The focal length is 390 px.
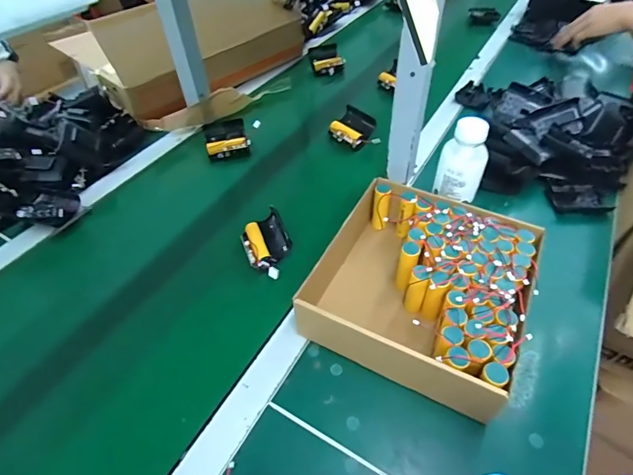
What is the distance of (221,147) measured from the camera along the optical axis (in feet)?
2.37

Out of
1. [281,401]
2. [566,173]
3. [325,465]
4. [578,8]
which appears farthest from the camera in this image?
[578,8]

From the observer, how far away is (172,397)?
0.70 metres

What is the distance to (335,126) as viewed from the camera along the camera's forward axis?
753 mm

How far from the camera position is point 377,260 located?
0.56 metres

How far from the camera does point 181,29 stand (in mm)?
690

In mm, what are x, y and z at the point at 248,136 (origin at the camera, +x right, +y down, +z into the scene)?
(-130, -192, 747)

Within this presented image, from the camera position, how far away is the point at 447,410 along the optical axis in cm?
41.4

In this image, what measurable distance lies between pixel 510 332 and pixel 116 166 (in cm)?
69.9

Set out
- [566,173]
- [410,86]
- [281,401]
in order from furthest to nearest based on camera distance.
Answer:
[566,173] → [410,86] → [281,401]

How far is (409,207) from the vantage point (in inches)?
21.02

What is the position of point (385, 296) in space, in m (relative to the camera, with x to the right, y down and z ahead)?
(0.092, 0.078, 0.522)

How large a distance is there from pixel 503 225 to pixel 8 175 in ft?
2.56

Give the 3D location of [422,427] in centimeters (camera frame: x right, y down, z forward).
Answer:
(10.9, 19.5, 40.2)

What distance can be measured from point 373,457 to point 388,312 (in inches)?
6.52

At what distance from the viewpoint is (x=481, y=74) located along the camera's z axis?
0.92 meters

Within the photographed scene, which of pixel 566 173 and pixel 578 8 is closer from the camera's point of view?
pixel 566 173

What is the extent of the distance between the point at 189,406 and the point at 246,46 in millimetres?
846

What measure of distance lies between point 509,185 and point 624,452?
59.5 cm

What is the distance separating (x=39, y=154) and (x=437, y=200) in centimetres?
68.5

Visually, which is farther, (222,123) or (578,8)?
(578,8)

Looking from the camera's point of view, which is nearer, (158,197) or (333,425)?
(333,425)

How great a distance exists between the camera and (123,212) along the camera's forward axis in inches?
30.43
